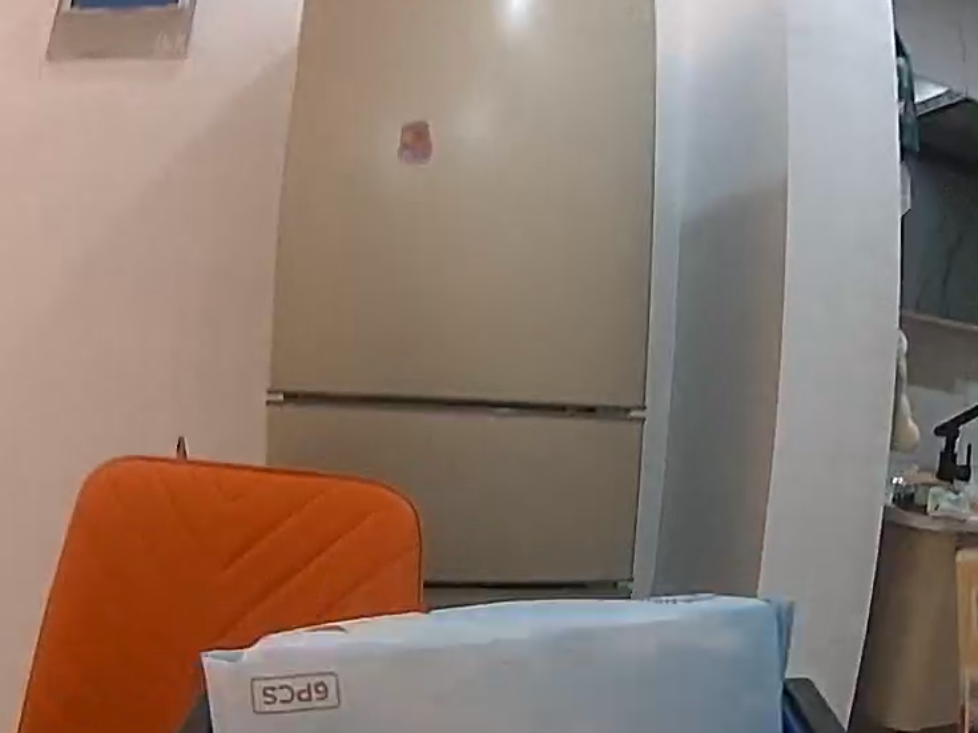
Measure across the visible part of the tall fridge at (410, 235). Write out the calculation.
Real size ~ 51.6 cm
Endpoints: (277, 228), (651, 250)
Size in the image = sqrt((651 - 277)**2 + (250 - 228)**2) = 375 px
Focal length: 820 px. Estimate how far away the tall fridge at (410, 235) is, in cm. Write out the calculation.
Depth = focal length * real size / size in the image = 820 * 51.6 / 375 = 112.8 cm
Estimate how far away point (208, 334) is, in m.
1.51
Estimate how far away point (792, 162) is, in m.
1.23
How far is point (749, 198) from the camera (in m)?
1.37
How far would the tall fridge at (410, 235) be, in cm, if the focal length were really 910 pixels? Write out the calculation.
Depth = focal length * real size / size in the image = 910 * 51.6 / 375 = 125.2 cm
